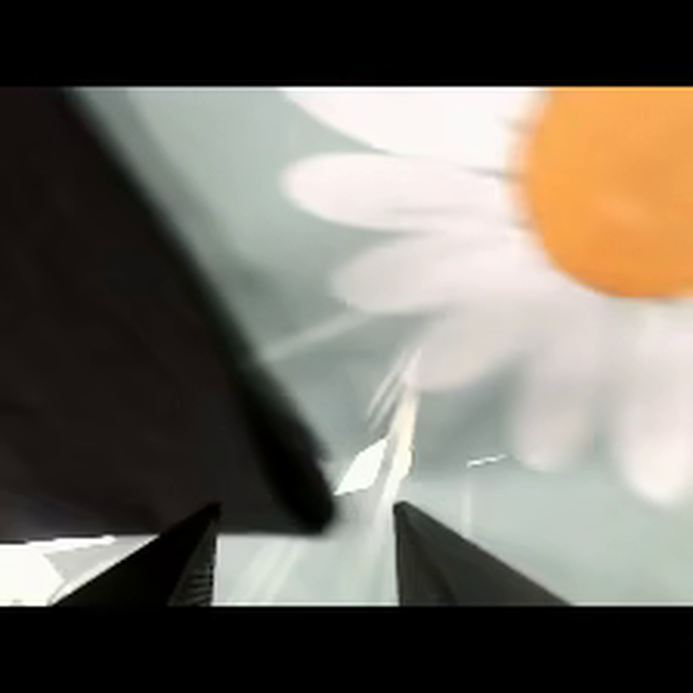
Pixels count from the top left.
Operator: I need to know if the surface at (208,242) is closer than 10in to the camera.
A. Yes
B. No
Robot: A
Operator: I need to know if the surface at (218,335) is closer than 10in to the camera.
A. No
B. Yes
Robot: B
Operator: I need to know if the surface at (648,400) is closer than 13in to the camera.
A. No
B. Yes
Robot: B
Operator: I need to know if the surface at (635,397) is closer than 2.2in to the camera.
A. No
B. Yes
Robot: A
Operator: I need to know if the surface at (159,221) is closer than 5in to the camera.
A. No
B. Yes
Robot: A
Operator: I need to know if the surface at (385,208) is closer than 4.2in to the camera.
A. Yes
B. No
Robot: B
